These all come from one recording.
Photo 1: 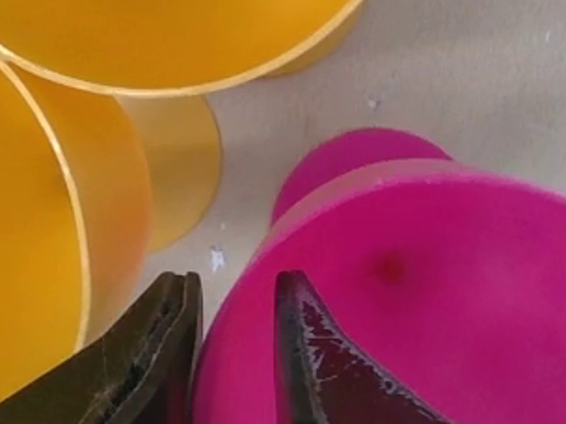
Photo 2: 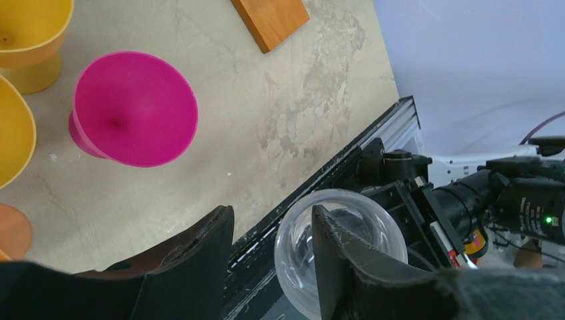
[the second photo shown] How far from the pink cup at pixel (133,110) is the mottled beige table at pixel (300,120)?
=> 302 millimeters
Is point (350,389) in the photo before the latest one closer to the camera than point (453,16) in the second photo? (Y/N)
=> Y
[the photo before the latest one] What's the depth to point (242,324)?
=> 133 millimeters
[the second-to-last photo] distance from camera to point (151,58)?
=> 140 millimeters
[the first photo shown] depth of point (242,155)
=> 283 millimeters
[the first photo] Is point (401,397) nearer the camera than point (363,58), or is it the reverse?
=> point (401,397)
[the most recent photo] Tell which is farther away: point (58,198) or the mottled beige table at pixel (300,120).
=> the mottled beige table at pixel (300,120)
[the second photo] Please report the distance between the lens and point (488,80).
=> 624 millimeters
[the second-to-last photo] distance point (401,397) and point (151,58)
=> 79 millimeters
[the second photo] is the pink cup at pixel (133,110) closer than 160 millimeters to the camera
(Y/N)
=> N
